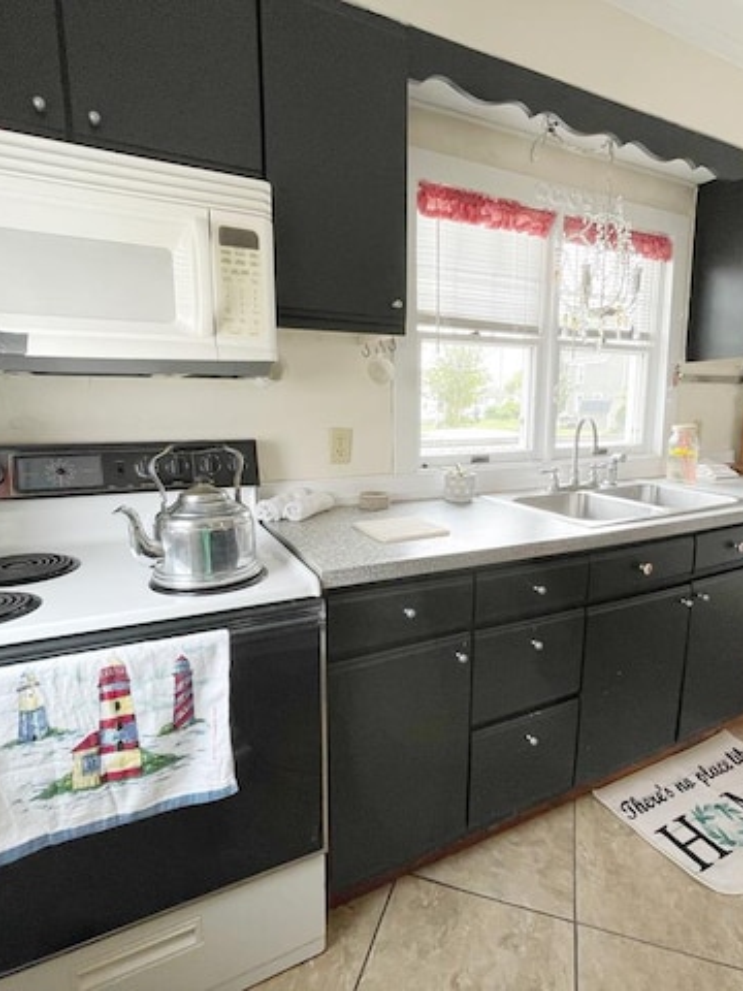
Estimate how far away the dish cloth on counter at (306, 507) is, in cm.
167.8
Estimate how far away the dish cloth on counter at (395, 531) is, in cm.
154.8
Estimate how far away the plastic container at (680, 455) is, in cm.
248.0
